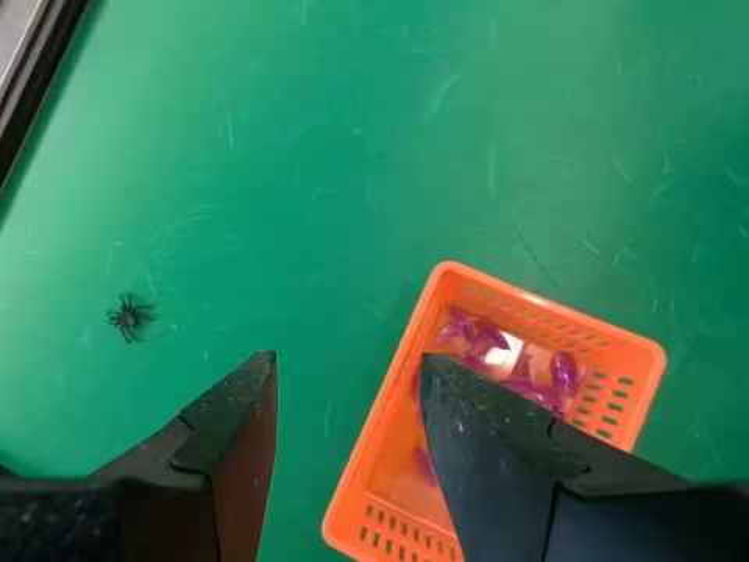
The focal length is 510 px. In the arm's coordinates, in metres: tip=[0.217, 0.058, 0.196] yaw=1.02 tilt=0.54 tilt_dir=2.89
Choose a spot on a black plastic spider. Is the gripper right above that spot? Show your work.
Black plastic spider: at (134, 314)
Where the gripper would land: (379, 370)
Gap right in the picture: about -0.163 m
Gap up in the picture: about 0.037 m
Picture right, in the arm's axes = (cos(yaw), sin(yaw)) = (cos(1.02), sin(1.02)) = (0.523, 0.852)
Picture up, in the arm's axes = (-sin(yaw), cos(yaw)) = (-0.852, 0.523)
Move = gap right * picture right + gap up * picture up = -0.163 * (0.523, 0.852) + 0.037 * (-0.852, 0.523) = (-0.117, -0.120) m
New position = tip + move = (0.217, 0.058) + (-0.117, -0.120) = (0.100, -0.062) m
Distance to move = sqrt((-0.117)^2 + (-0.120)^2) = 0.168 m
Lined up (within 0.02 m)? 0.168 >= 0.02, so no
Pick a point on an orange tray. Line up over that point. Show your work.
Orange tray: at (387, 523)
Where the gripper would land: (379, 370)
Gap right in the picture: about 0.003 m
Gap up in the picture: about -0.085 m
Picture right, in the arm's axes = (cos(yaw), sin(yaw)) = (cos(1.02), sin(1.02)) = (0.523, 0.852)
Picture up, in the arm's axes = (-sin(yaw), cos(yaw)) = (-0.852, 0.523)
Move = gap right * picture right + gap up * picture up = 0.003 * (0.523, 0.852) + (-0.085) * (-0.852, 0.523) = (0.074, -0.042) m
New position = tip + move = (0.217, 0.058) + (0.074, -0.042) = (0.291, 0.016) m
Distance to move = sqrt(0.074^2 + (-0.042)^2) = 0.085 m
Lined up before moving (within 0.02 m)? 0.085 >= 0.02, so no
